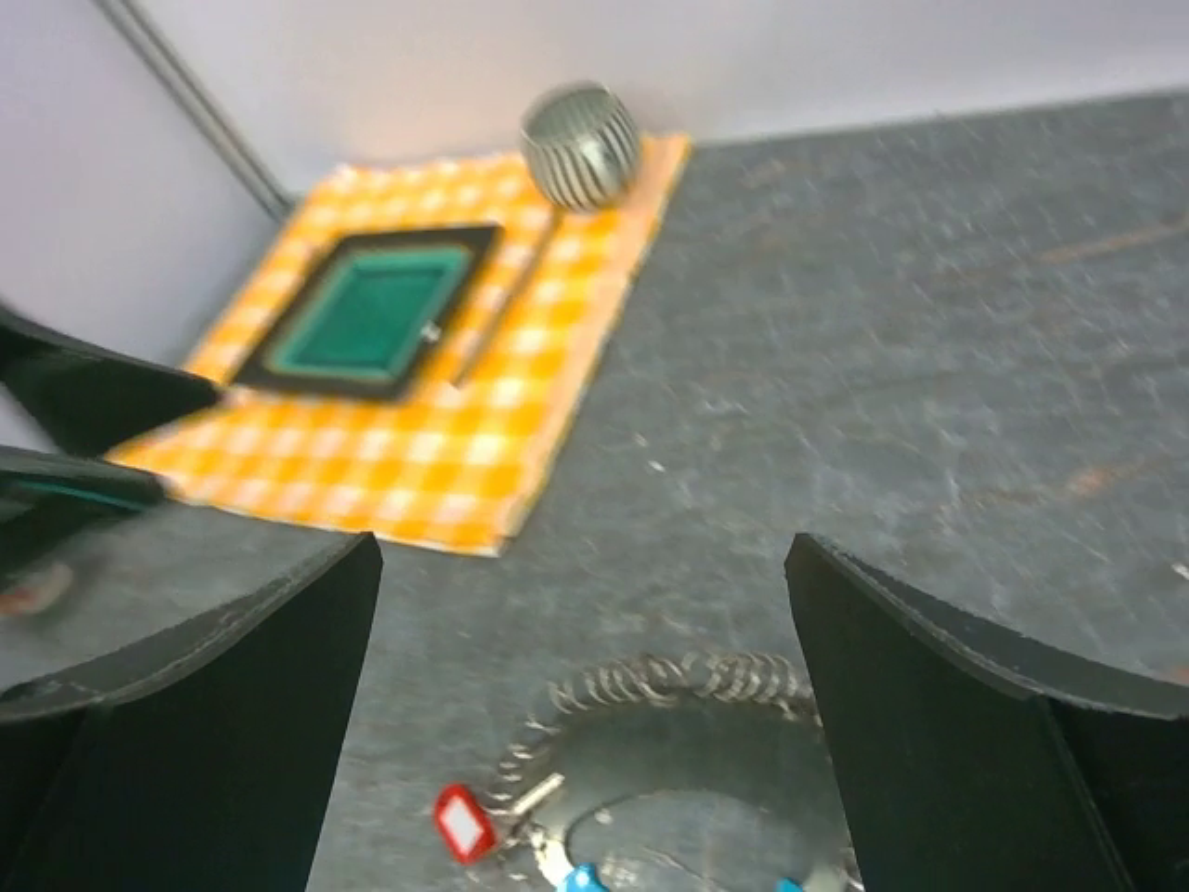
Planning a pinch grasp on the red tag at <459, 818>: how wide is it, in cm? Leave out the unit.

2.5

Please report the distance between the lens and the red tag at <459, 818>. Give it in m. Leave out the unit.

0.360

